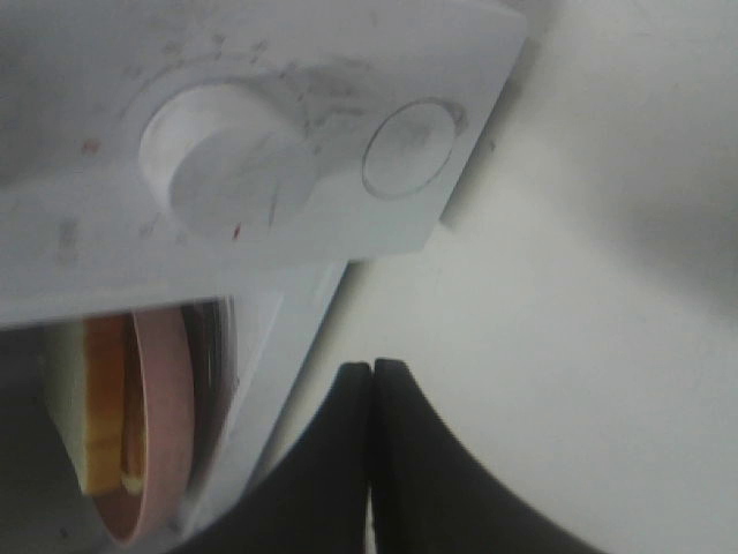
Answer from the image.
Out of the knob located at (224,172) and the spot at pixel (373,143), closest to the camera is the knob located at (224,172).
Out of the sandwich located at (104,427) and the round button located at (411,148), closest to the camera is the round button.
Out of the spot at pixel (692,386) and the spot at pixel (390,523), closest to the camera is the spot at pixel (390,523).
